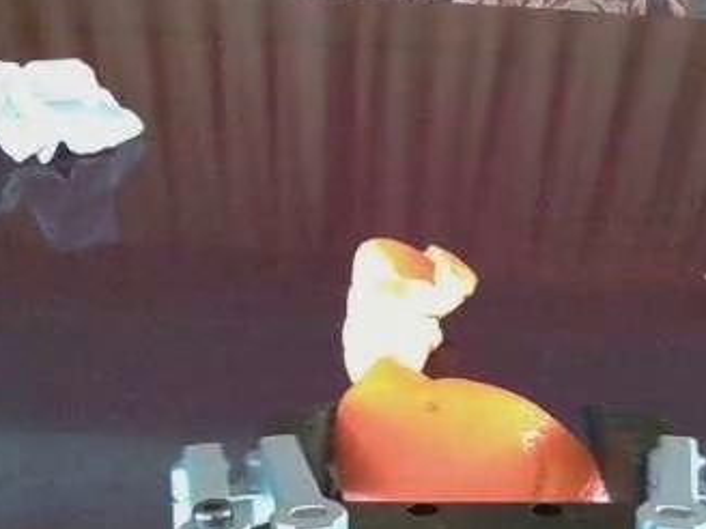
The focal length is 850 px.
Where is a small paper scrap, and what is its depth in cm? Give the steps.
Pixel: (37, 106)
Opposite edges: (37, 61), (40, 160)
Size in pixels = √((40 − 37)² + (160 − 61)²) = 99 px
Actual size ≈ 3.8 cm
Distance from the camera = focal length × actual size / size in pixels = 850 × 3.8 / 99 = 32.6 cm
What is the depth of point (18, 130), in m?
0.309
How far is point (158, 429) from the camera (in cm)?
21.7
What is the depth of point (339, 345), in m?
0.246
